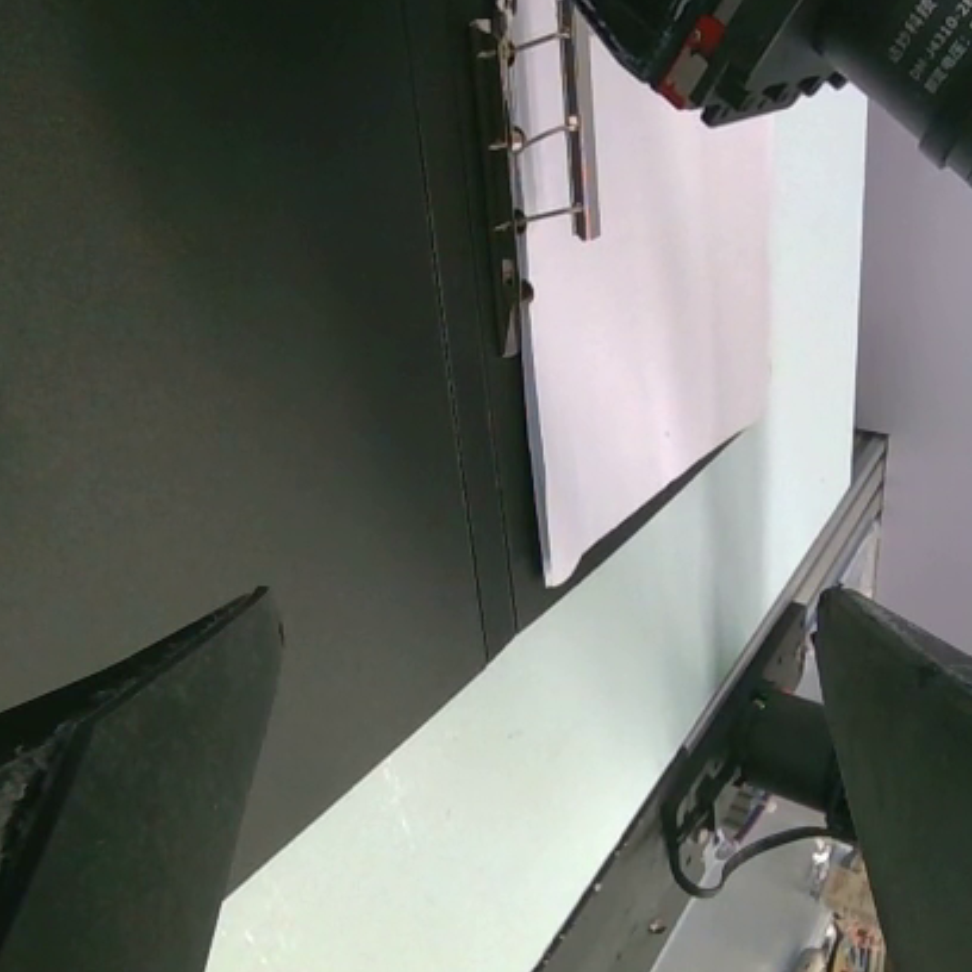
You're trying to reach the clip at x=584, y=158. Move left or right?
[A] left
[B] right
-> B
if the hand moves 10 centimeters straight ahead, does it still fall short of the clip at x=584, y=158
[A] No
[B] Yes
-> B
